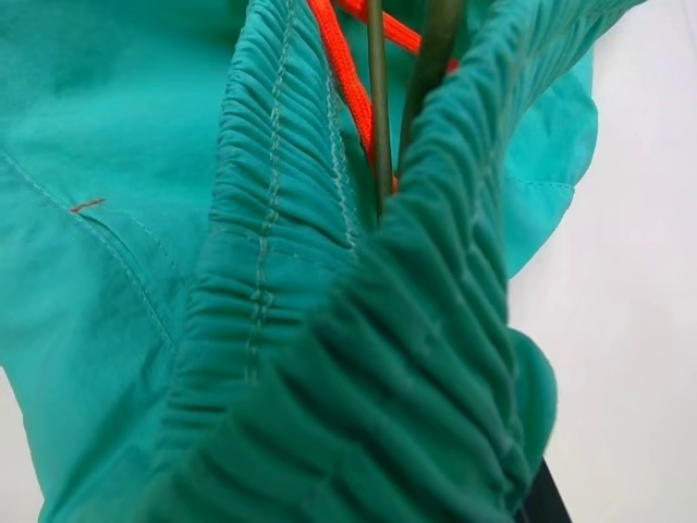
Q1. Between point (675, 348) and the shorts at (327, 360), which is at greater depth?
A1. point (675, 348)

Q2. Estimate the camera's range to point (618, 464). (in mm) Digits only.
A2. 202

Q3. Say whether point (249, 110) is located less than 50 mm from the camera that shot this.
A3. no

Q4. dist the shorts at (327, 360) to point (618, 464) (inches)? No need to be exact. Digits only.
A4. 8

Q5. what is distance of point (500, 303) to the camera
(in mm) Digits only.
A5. 76

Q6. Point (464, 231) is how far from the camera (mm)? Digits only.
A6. 72

